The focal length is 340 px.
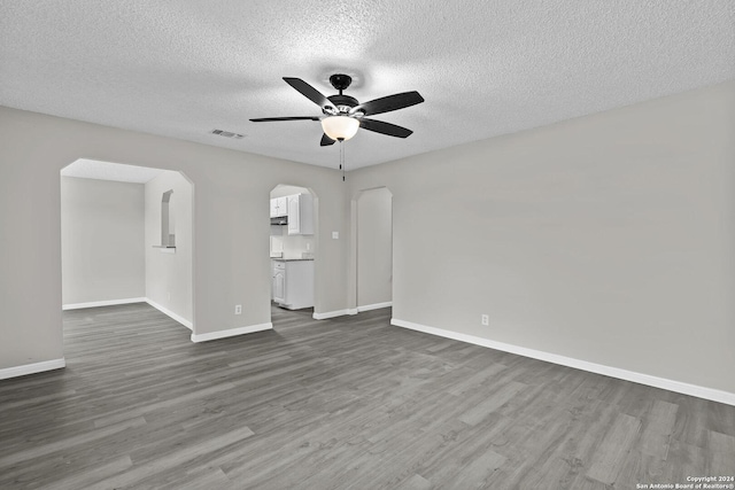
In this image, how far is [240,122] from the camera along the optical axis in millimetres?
3578

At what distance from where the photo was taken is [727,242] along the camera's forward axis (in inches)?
105

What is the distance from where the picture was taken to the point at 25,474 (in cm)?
187

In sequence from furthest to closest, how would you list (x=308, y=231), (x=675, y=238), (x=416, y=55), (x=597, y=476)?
1. (x=308, y=231)
2. (x=675, y=238)
3. (x=416, y=55)
4. (x=597, y=476)

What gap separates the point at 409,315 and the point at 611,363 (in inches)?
97.7

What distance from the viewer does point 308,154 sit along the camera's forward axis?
4.84 metres

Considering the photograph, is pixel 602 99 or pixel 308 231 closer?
pixel 602 99

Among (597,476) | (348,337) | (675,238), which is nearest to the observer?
(597,476)

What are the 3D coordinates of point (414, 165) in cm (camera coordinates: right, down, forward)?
(67, -114, 494)

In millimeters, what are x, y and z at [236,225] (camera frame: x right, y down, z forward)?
(-1794, -266, 4688)

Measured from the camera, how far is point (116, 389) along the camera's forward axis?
2.96 meters

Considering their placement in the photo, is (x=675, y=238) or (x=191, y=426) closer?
(x=191, y=426)

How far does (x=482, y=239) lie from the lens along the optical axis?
4.18m

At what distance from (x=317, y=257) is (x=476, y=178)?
9.15 feet

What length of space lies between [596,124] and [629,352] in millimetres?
2147

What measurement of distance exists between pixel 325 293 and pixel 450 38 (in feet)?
14.2

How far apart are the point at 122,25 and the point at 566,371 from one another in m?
4.41

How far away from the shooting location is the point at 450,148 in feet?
14.8

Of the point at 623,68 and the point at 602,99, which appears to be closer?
the point at 623,68

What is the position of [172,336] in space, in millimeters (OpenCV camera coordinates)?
(-2613, 1233, 4613)

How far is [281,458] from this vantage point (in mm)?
2021

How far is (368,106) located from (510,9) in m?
1.01

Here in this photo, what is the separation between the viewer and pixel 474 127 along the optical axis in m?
3.74
